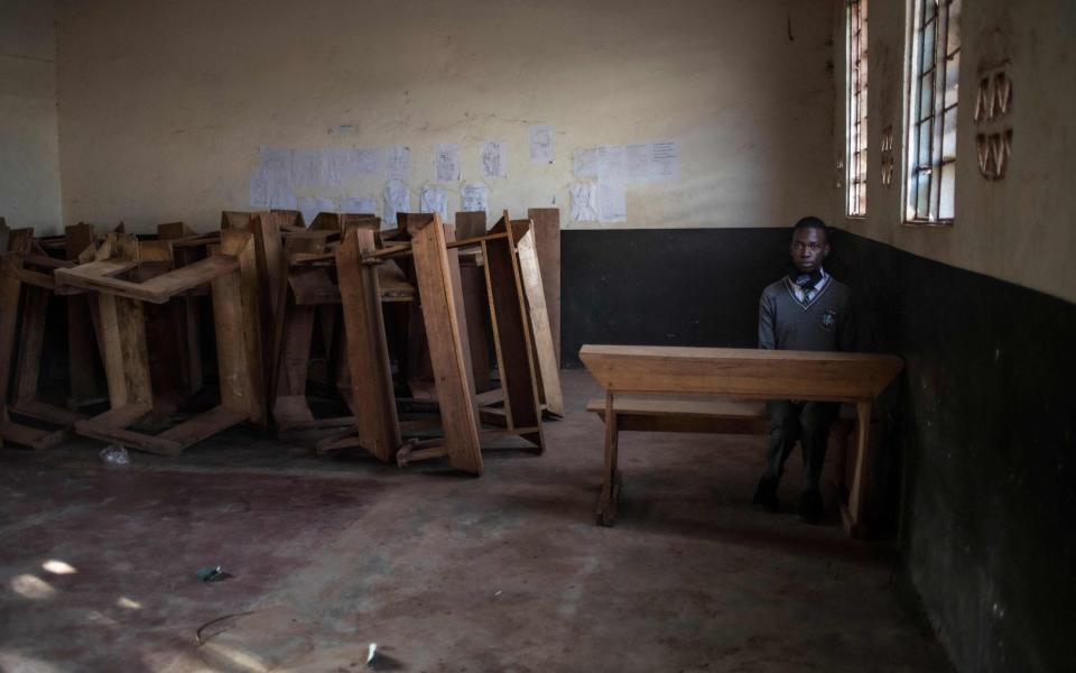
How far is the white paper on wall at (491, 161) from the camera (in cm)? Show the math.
Endpoints: (492, 140), (493, 178)
Physical span: about 33.8 cm
Apparent span = sqrt((493 - 492)^2 + (178 - 140)^2) = 38 px
Focal length: about 940 px
Distance from the camera = focal length * physical span / apparent span = 940 * 33.8 / 38 = 836.1 cm
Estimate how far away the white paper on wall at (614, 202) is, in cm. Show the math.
Endpoints: (612, 182), (612, 223)
Physical span: about 35.9 cm
Apparent span = 223 - 182 = 41 px
Distance from the camera = focal length * physical span / apparent span = 940 * 35.9 / 41 = 823.1 cm
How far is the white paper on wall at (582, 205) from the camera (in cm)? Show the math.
Endpoints: (584, 182), (584, 222)
Physical span: about 35.2 cm
Apparent span = 222 - 182 = 40 px
Distance from the camera = focal length * physical span / apparent span = 940 * 35.2 / 40 = 827.2 cm
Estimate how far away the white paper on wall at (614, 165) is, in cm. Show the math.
Endpoints: (614, 145), (614, 180)
Physical span: about 30.6 cm
Apparent span = 180 - 145 = 35 px
Distance from the camera = focal length * physical span / apparent span = 940 * 30.6 / 35 = 821.8 cm
